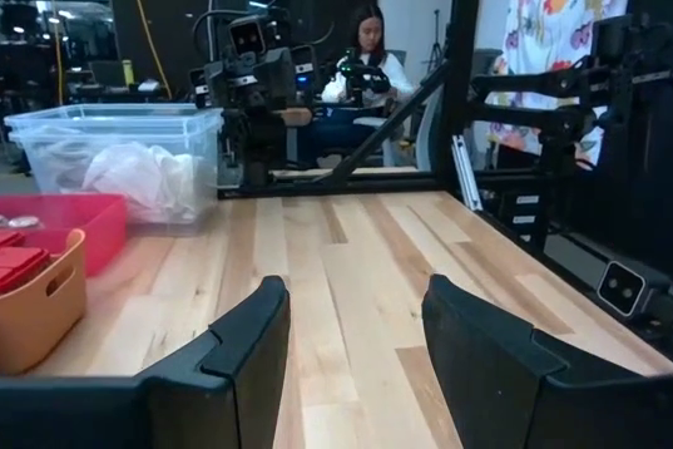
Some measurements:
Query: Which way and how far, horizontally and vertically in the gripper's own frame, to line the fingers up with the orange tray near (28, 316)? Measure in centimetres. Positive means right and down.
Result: [-24.3, 12.3]
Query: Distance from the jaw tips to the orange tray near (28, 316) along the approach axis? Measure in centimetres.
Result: 18.3
